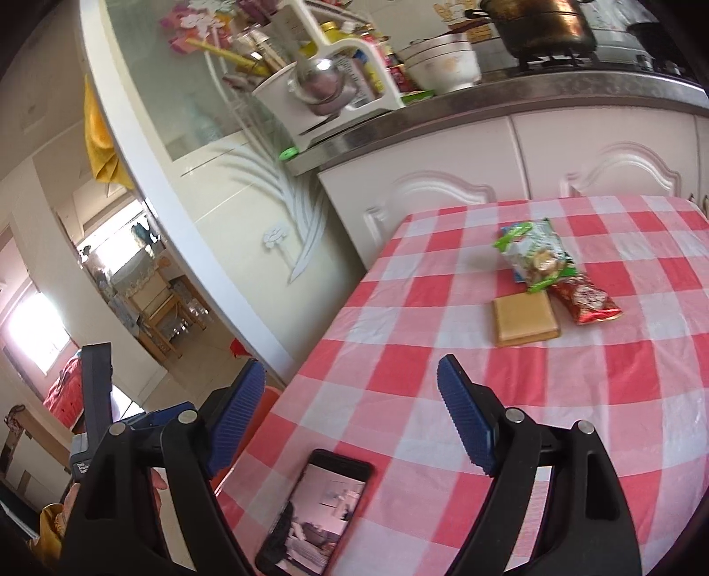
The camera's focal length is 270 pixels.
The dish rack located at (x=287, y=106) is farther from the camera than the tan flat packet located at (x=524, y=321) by 187 millimetres.
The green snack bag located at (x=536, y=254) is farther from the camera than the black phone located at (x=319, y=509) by 62 millimetres.
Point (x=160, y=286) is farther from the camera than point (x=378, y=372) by 1617 millimetres.
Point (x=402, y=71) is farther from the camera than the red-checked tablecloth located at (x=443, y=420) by 190 millimetres.
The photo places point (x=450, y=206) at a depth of 463 millimetres.
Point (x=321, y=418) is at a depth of 246 millimetres.
